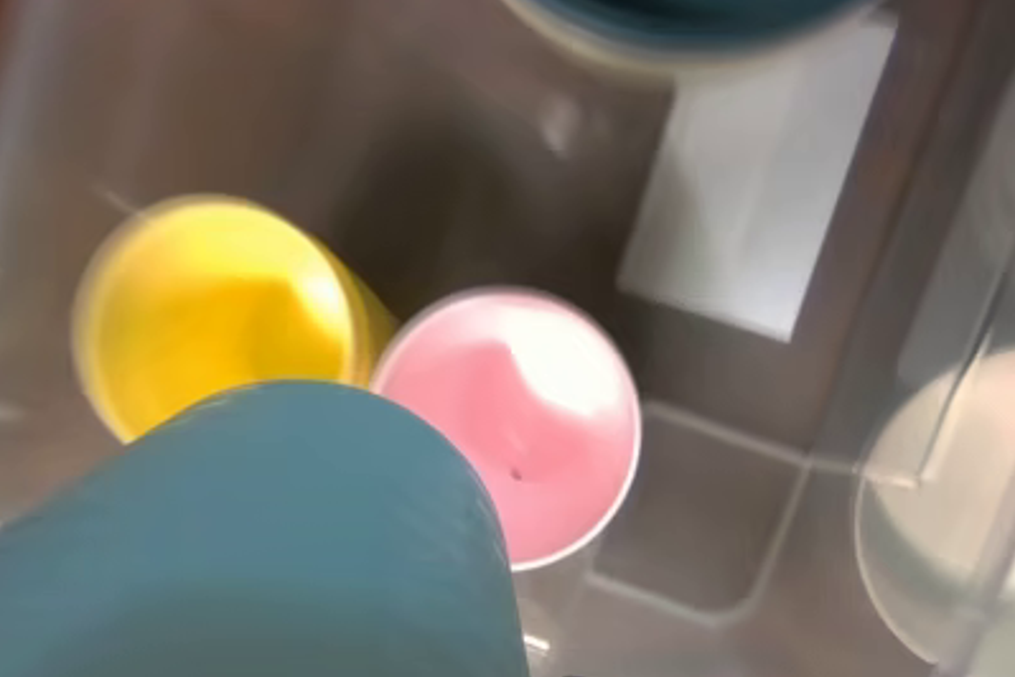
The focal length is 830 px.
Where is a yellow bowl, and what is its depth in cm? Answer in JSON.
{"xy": [222, 306], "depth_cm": 27.7}
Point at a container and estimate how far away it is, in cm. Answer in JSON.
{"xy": [375, 110], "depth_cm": 33.2}
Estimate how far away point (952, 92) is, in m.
0.31
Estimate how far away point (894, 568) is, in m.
0.33
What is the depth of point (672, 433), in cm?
33.3
